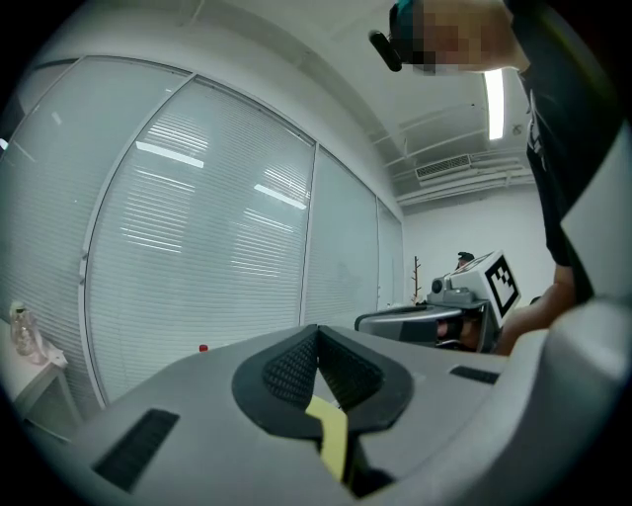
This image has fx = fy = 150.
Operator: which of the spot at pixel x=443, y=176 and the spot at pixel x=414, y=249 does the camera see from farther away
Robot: spot at pixel x=414, y=249
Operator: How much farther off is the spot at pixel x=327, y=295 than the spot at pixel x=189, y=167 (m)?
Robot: 0.53
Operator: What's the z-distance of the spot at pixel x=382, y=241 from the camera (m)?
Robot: 1.82
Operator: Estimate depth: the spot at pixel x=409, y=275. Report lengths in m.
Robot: 2.34
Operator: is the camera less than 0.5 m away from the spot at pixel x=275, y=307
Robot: No.
